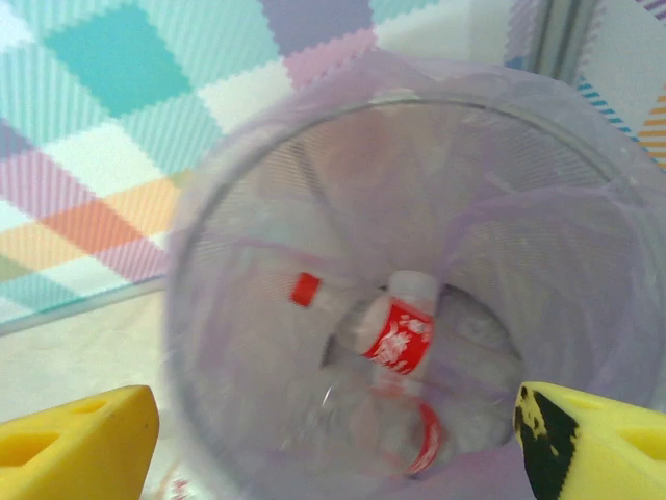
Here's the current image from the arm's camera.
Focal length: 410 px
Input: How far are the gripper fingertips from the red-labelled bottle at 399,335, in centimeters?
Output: ~26.9 cm.
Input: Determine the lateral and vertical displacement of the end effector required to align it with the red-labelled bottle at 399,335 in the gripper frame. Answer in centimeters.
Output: Right 5.8 cm, down 14.8 cm.
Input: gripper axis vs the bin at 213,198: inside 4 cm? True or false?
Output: False.
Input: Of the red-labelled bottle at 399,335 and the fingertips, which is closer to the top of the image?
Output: The red-labelled bottle at 399,335.
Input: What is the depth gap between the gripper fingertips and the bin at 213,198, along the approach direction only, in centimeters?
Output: ~18.6 cm.
